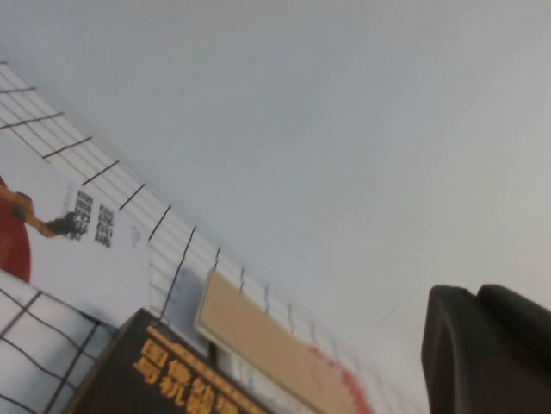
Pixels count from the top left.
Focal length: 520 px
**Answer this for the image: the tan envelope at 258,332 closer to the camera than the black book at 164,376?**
no

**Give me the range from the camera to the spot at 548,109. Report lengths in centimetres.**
~68 cm

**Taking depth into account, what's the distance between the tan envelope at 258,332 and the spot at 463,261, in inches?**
~14 in

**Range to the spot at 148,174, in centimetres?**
~72 cm

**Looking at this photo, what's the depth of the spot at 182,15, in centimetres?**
~66 cm

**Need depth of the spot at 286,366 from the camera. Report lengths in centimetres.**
~54 cm

